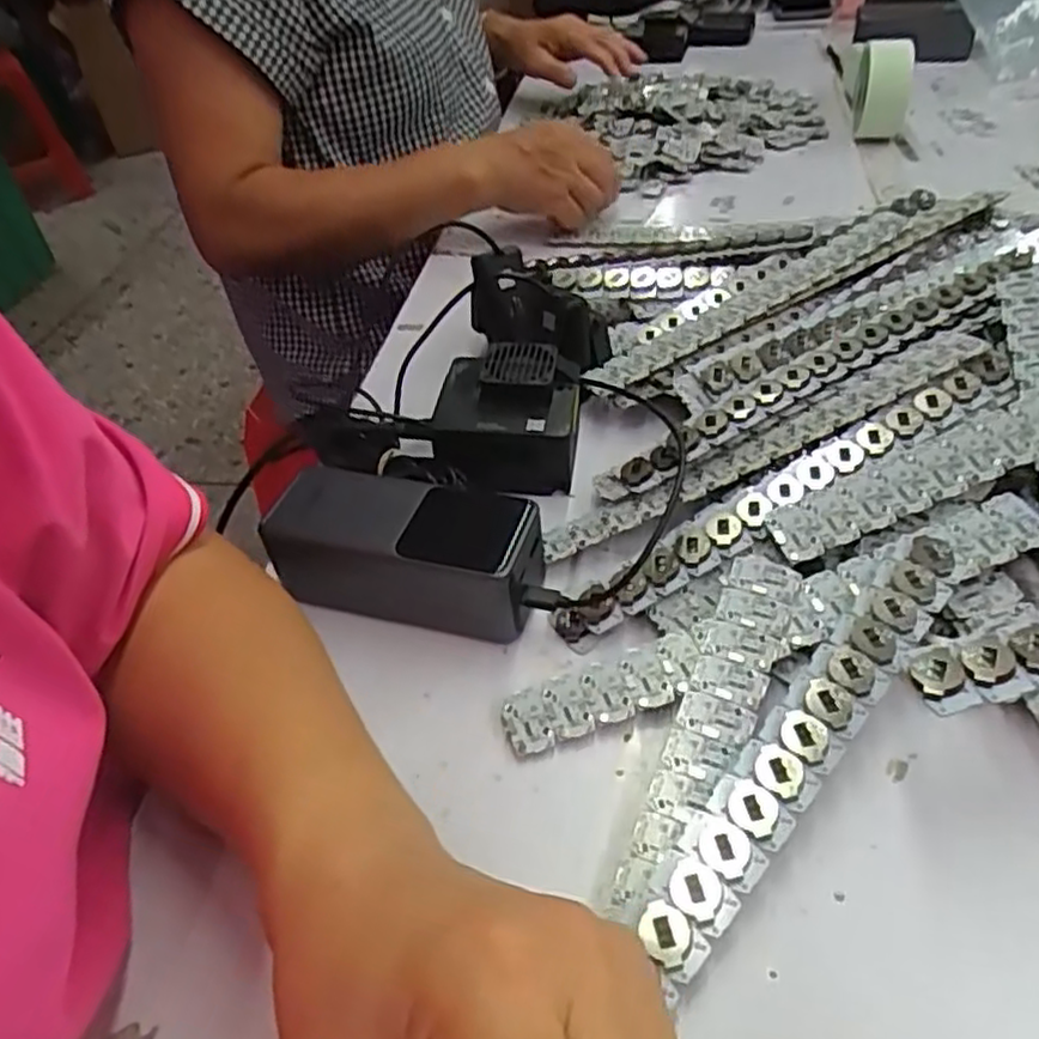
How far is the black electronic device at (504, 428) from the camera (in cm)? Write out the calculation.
Edge pixels: (504, 343), (504, 492)
Physical span ≈ 8.5 cm
Span in pixels = 492 - 343 = 149 px
Focal length ≈ 810 px
Distance = focal length · physical span / span in pixels = 810 · 8.5 / 149 = 46.2 cm
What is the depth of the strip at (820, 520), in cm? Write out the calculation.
Edge pixels: (566, 642), (1022, 393)
Physical span ≈ 25.4 cm
Span in pixels = √((1022 - 566)² + (642 - 393)²) = 520 px
Distance = focal length · physical span / span in pixels = 810 · 25.4 / 520 = 39.6 cm
